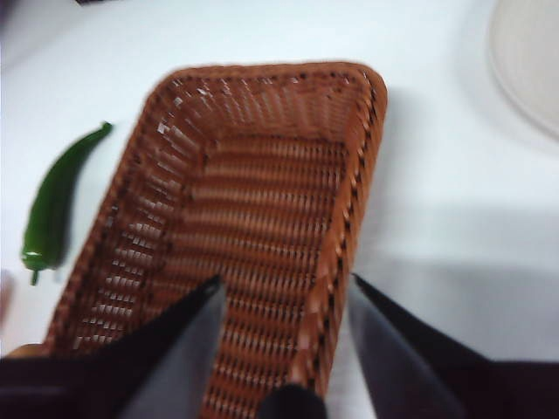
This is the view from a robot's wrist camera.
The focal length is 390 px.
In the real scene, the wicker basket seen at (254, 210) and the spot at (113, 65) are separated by 288 millimetres, point to point.
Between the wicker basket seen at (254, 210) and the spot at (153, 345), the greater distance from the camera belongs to the wicker basket seen at (254, 210).
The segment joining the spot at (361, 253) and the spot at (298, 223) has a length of 54 millimetres.
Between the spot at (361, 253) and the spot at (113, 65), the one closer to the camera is the spot at (361, 253).
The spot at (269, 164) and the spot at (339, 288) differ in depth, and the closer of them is the spot at (339, 288).
